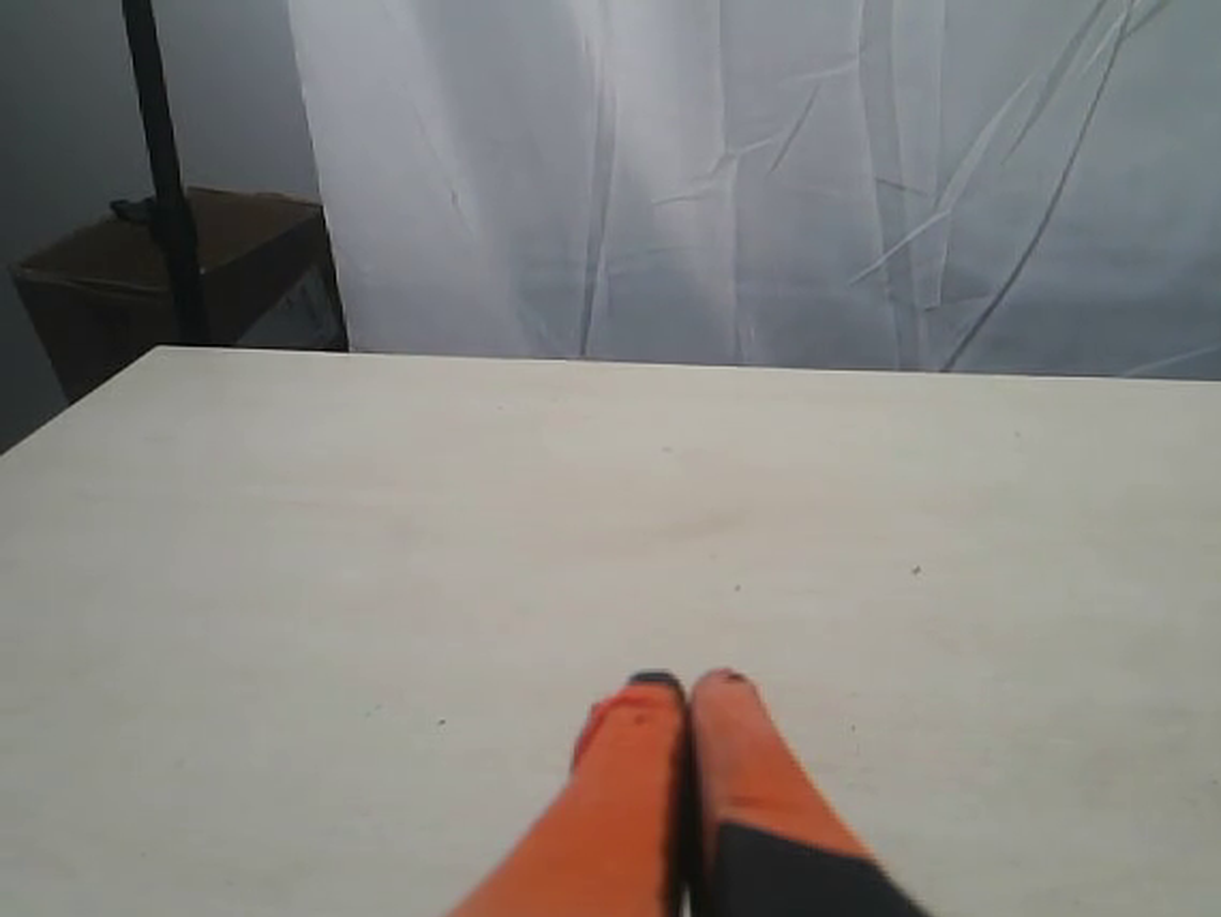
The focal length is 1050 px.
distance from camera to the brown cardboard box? roughly 86 cm
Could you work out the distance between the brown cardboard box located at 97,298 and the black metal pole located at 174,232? roughly 10 cm
